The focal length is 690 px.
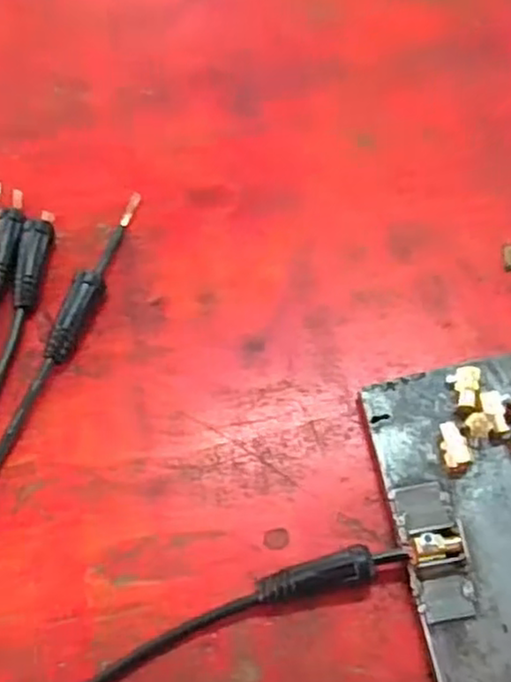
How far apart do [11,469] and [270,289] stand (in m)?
0.256

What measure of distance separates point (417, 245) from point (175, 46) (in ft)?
1.083

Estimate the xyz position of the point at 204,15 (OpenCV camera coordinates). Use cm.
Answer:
(-5.4, -33.6, 76.5)

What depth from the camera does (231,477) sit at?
50.7cm

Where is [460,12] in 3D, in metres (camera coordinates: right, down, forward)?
(0.207, -0.328, 0.743)

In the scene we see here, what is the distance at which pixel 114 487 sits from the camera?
50.1 cm

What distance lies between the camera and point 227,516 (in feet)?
1.608

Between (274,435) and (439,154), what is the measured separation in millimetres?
322

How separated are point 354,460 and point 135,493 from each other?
0.166 m

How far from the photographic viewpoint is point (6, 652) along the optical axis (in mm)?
444

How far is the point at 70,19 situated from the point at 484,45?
417mm

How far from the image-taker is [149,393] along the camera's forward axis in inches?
21.37

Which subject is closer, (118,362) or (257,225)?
(118,362)

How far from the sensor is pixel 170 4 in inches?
30.48

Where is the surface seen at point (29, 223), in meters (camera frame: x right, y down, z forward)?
(-0.192, -0.097, 0.599)

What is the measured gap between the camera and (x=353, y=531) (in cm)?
49.2

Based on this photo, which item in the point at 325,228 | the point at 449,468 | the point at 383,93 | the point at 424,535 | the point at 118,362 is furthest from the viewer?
the point at 383,93

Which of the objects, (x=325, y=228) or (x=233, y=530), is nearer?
(x=233, y=530)

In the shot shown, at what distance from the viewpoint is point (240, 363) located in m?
0.560

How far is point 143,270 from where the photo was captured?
0.601m

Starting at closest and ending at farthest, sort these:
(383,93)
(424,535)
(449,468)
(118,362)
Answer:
(424,535) < (449,468) < (118,362) < (383,93)

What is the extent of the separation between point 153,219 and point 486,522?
14.90 inches

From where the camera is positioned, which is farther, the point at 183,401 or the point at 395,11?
the point at 395,11
